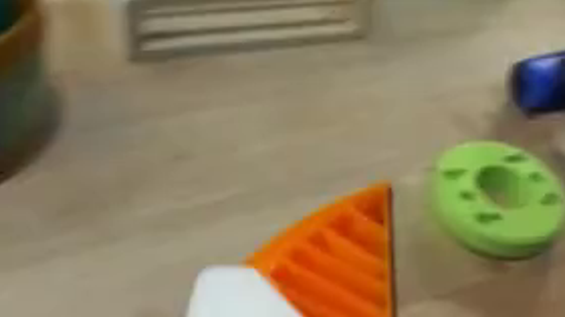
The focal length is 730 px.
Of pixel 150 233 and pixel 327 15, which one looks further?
pixel 327 15

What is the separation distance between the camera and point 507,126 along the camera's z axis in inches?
20.99

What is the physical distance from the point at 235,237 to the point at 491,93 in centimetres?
24.9

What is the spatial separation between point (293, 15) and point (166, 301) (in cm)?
26.3

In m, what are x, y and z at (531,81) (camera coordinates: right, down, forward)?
(0.185, -0.058, 0.529)

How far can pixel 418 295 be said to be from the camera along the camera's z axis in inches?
16.31

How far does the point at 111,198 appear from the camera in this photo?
1.438 ft

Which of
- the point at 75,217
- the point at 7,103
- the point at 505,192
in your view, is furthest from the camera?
the point at 505,192

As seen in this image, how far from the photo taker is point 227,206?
44.5 cm

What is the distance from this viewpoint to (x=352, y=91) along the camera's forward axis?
53.6 cm

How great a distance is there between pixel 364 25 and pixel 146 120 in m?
0.191

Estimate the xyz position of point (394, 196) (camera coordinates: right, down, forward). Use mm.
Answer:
(72, 25, 466)

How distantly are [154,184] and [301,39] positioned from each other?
17.9 cm

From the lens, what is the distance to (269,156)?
47.9 cm

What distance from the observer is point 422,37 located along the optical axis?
600 millimetres

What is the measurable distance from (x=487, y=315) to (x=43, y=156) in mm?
275

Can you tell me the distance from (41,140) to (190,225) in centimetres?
10.6

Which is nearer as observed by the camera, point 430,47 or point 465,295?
point 465,295

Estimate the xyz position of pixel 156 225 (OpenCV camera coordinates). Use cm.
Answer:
(-6.9, 3.8, 42.9)

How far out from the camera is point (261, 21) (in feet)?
1.839

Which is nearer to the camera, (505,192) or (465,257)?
(465,257)

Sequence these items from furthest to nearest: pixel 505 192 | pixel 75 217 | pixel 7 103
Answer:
1. pixel 505 192
2. pixel 75 217
3. pixel 7 103

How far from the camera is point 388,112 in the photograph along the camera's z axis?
0.526 metres
